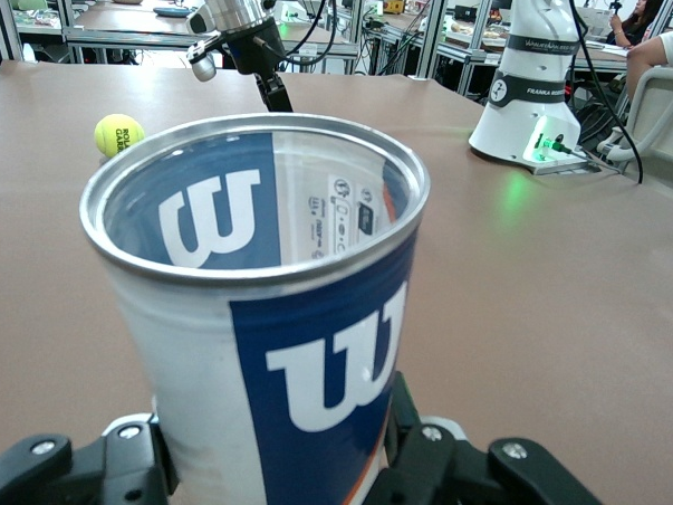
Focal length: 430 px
(1) Is the can located at [284, 339] inside 40 millimeters of the manipulator's finger tips? Return a boolean.
Solution: False
